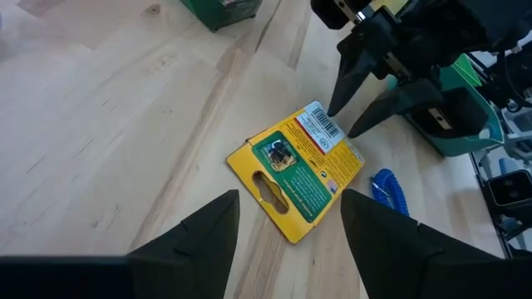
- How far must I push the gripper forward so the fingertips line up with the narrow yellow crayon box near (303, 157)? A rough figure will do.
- About 9 centimeters.
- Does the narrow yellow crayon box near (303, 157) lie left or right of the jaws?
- Right.
